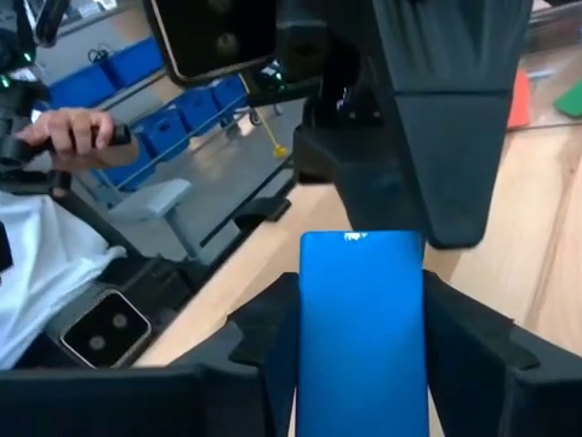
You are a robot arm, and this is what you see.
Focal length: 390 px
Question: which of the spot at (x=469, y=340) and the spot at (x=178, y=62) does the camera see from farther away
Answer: The spot at (x=178, y=62).

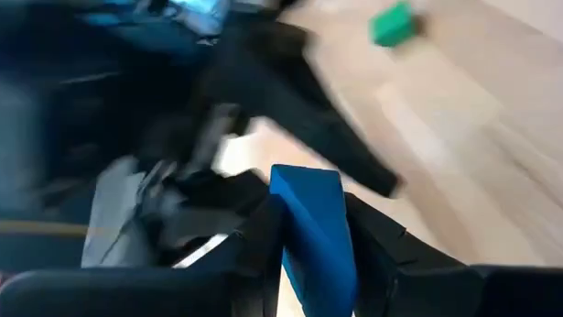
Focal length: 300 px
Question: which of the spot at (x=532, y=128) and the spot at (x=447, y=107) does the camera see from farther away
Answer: The spot at (x=447, y=107).

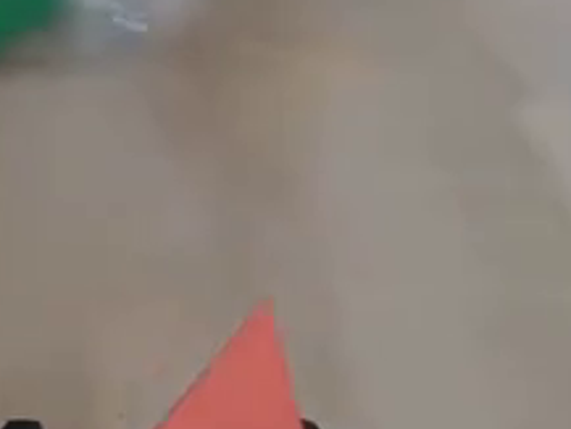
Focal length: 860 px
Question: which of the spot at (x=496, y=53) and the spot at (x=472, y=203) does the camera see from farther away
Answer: The spot at (x=496, y=53).

